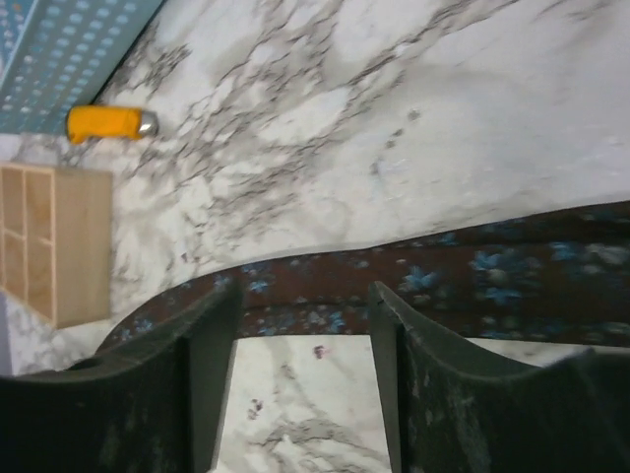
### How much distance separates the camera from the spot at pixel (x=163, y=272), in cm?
35.4 cm.

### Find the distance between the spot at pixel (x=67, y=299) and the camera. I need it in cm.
38.3 cm.

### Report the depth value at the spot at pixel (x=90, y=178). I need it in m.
0.385 m.

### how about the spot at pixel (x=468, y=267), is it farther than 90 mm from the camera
Yep.

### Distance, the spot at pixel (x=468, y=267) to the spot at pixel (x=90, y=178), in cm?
37.0 cm.

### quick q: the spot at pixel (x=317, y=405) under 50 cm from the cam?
Yep.

